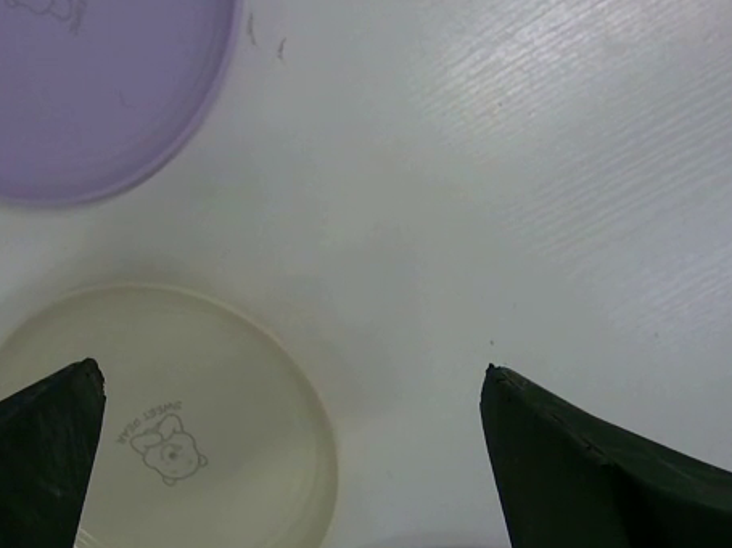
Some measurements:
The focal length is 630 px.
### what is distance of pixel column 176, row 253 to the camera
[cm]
That's 31.4 centimetres.

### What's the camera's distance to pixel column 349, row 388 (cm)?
It's roughly 32.8 centimetres from the lens.

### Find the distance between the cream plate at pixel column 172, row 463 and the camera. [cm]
Somewhere near 33.7 centimetres.

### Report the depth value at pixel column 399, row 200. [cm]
Pixel column 399, row 200 sits about 30.6 centimetres away.

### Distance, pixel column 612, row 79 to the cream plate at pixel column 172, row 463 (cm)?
About 29.2 centimetres apart.

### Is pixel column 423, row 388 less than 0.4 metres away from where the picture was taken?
yes

